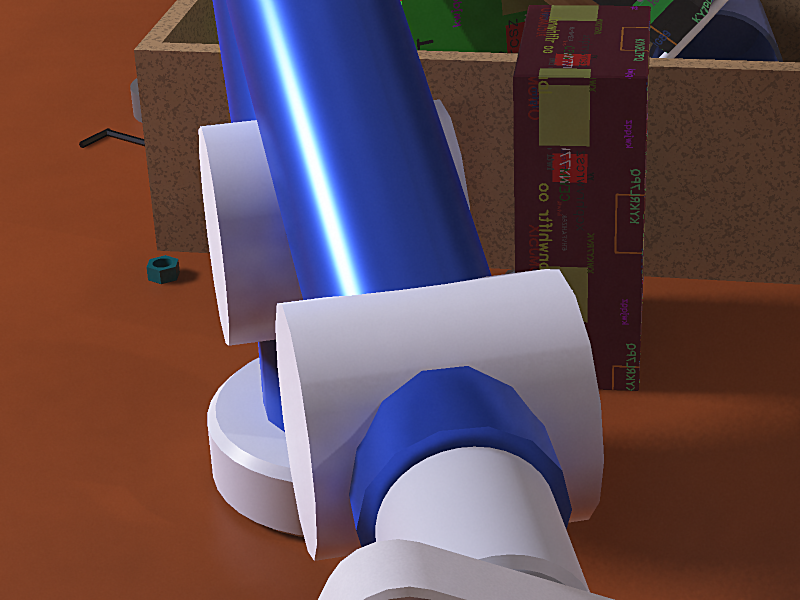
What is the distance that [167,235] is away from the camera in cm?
102.1

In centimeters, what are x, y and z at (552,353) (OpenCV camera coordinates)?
(5.2, 1.8, 62.3)

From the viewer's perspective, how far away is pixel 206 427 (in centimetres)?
86.2

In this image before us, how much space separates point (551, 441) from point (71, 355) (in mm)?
376

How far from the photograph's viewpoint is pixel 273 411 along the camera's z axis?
2.602 feet

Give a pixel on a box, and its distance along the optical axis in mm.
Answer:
[586,168], 822 mm

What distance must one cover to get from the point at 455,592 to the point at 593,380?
0.142m

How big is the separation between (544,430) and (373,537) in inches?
2.71

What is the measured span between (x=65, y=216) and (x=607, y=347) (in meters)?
0.367

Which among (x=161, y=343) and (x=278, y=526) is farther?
(x=161, y=343)

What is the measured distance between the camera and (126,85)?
125.0cm

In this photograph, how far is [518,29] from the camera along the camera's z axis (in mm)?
1112

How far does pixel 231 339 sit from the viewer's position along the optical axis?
2.458ft

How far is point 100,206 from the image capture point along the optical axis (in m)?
1.081

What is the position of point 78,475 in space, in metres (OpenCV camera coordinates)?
(-0.146, 0.080, 0.831)

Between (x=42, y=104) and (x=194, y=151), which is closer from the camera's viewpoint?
(x=194, y=151)

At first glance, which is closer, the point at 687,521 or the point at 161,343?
the point at 687,521

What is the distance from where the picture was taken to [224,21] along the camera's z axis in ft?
2.558
